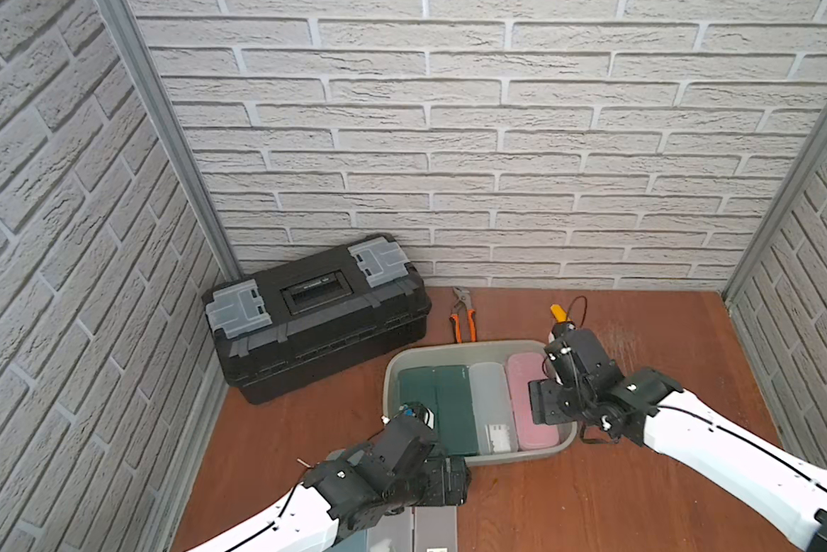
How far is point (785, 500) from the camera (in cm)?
45.9
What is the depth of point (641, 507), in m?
0.90
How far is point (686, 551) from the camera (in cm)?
86.7
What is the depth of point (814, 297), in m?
0.98
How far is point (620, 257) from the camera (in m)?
1.21
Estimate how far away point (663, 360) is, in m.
1.11
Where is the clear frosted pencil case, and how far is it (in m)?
(492, 421), 0.995 m
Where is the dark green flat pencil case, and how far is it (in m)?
(456, 423), 0.979 m
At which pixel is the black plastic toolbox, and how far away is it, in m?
(282, 333), 0.930 m
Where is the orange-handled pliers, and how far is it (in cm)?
(463, 305), 119.9 cm
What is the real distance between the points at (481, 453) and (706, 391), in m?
0.49
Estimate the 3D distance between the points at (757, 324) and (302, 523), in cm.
109.1
